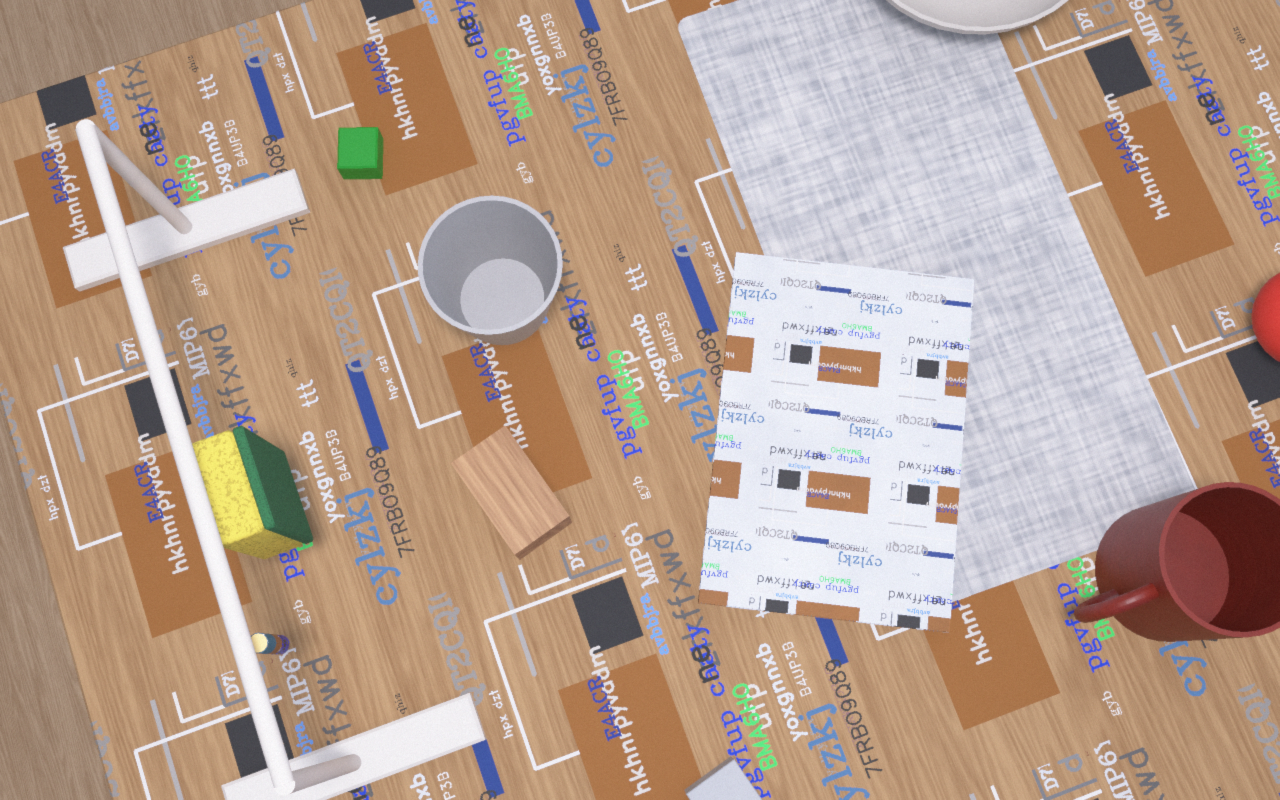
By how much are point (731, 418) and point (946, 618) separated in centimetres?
18.4

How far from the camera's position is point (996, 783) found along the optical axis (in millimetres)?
826

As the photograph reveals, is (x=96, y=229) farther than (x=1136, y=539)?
Yes

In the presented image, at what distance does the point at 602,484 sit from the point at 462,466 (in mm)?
94

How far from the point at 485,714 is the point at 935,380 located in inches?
14.06

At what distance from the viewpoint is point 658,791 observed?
0.824m

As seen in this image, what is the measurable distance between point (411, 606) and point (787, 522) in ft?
0.802

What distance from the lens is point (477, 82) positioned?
918mm

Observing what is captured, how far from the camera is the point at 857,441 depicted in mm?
856

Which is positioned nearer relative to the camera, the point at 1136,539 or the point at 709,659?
the point at 1136,539

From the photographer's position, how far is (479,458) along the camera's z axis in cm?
82.7

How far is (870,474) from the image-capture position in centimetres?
85.2

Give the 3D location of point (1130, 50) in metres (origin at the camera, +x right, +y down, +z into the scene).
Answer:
(0.340, -0.242, 0.925)

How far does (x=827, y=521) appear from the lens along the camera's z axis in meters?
0.846

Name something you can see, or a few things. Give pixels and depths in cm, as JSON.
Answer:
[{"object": "cup", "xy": [491, 268], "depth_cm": 88.7}, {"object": "mug", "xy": [1201, 566], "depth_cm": 84.9}]

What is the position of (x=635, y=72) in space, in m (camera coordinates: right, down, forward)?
(-0.003, -0.226, 0.920)

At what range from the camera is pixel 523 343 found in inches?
34.69

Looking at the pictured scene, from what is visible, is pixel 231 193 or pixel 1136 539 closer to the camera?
pixel 1136 539
